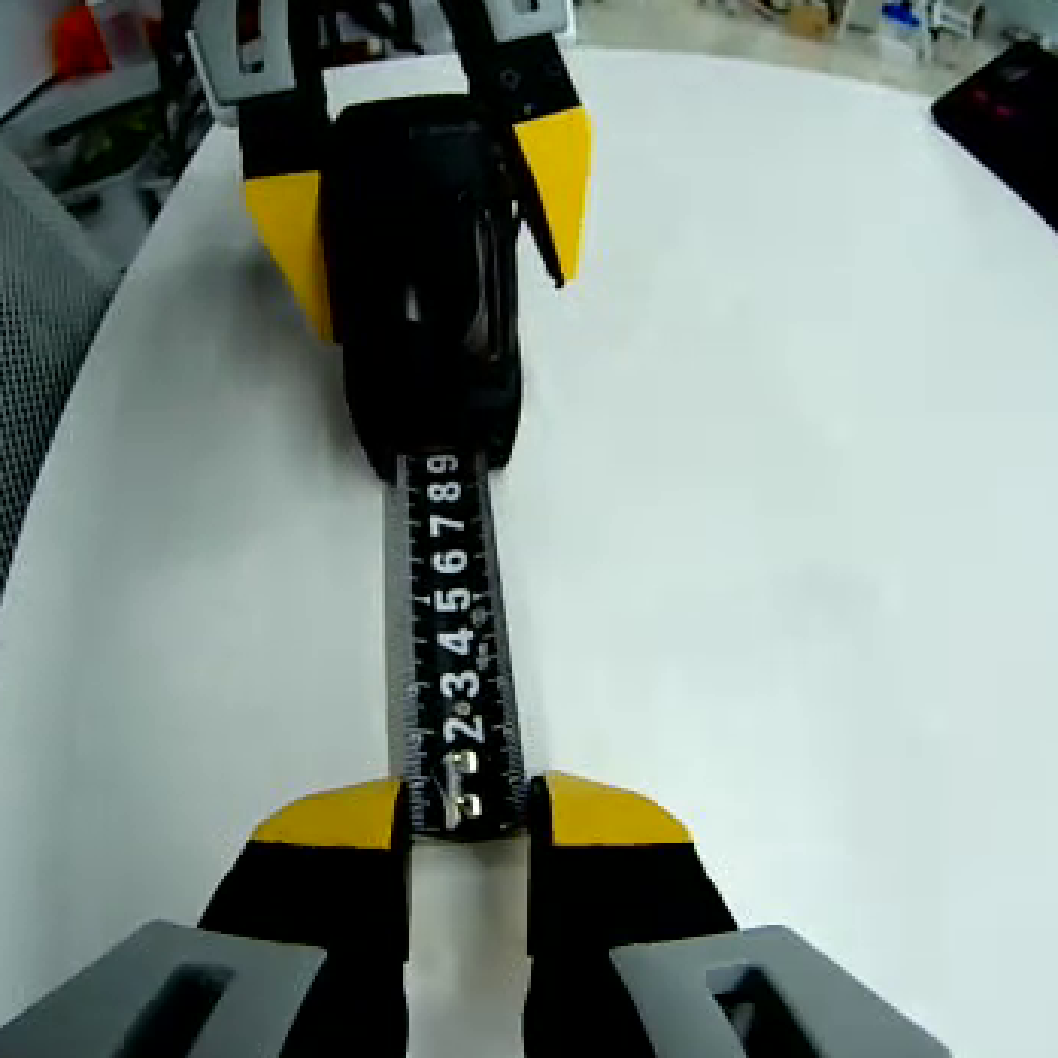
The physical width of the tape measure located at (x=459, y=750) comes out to 2.5 centimetres.
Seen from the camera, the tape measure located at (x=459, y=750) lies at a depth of 11.7 centimetres.
